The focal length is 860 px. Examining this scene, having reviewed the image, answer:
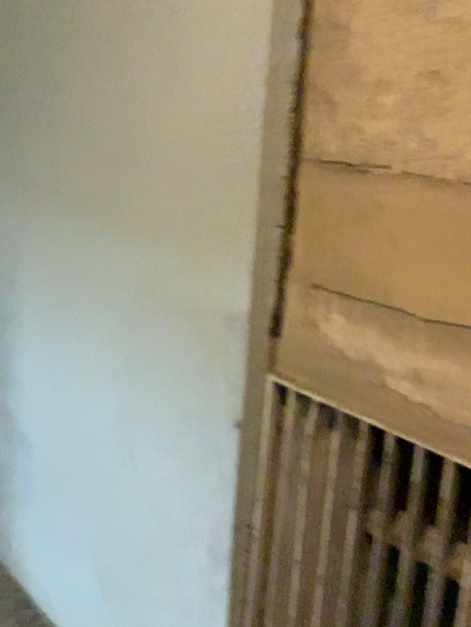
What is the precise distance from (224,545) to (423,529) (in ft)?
1.45

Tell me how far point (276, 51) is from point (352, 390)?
1.77ft

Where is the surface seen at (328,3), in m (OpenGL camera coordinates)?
(0.14, 0.47, -1.28)

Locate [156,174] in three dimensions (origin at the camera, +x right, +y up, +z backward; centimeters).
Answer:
(-15, 27, -165)

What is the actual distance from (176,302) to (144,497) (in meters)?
0.47

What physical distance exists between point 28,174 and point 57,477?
80 centimetres

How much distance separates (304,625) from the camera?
1.50 meters

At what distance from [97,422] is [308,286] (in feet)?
2.66

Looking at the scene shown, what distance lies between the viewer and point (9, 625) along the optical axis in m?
2.28

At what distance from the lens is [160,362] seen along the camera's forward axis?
1710mm

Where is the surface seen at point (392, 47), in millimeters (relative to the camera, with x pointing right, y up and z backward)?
(221, 375, -1204)

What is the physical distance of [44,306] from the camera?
2.21 metres

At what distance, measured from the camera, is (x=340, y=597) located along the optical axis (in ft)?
4.69

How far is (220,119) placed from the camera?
1.45 metres

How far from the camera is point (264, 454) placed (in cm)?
148

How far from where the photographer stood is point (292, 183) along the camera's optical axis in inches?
54.8

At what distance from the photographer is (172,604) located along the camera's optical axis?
5.82 feet
